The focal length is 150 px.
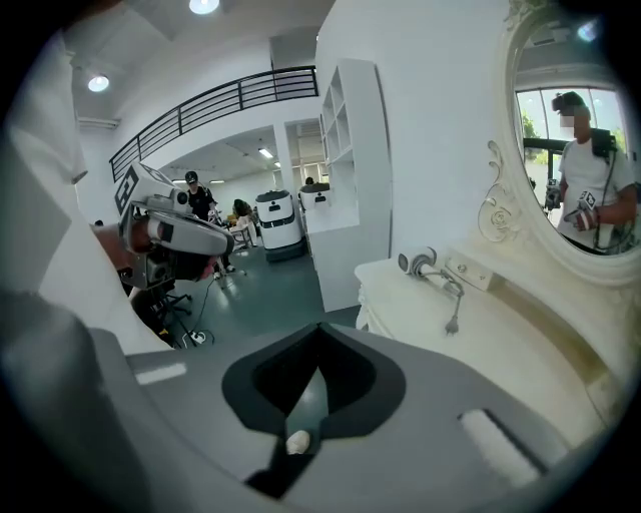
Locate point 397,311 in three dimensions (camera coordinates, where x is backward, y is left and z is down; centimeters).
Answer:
(-34.5, -19.4, 14.8)

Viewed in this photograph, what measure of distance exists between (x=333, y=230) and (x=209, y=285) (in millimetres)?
2198

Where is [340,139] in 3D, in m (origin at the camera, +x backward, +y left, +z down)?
(-1.036, -0.156, -0.897)

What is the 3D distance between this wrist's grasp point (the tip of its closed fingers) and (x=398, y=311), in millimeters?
326

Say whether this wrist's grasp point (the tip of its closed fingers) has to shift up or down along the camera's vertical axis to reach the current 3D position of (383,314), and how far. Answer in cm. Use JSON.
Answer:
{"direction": "down", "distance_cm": 10.2}

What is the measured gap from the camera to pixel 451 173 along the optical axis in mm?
466

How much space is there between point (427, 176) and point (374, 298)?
2.185 feet

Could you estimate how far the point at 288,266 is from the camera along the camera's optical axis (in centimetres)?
227.6

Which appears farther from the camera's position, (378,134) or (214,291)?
(214,291)

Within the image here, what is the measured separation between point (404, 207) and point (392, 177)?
23.8cm

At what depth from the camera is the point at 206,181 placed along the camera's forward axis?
3.721 m

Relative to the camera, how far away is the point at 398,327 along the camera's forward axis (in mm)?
305

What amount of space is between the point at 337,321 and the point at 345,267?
49.3 cm

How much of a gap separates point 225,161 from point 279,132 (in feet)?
7.449

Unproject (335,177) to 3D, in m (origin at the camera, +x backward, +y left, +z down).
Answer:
(-1.546, -0.160, -0.814)

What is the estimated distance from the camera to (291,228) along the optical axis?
7.681ft

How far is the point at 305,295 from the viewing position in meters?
1.629

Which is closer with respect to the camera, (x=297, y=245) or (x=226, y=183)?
(x=297, y=245)

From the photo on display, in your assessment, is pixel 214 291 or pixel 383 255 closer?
pixel 383 255

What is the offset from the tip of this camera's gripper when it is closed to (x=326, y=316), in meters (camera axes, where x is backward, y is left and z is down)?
(-1.212, -0.059, 0.527)

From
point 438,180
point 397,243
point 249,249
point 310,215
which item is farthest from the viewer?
point 249,249

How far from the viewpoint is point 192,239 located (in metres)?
0.126

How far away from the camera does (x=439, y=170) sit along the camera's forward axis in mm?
527

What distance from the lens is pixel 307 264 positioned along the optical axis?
2253mm

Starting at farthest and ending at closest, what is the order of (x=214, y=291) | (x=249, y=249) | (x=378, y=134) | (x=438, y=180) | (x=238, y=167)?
(x=238, y=167), (x=249, y=249), (x=214, y=291), (x=378, y=134), (x=438, y=180)

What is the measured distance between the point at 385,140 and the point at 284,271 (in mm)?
1923

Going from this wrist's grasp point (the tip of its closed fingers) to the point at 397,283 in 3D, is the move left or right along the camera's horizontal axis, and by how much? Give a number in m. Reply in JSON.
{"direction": "right", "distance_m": 0.244}
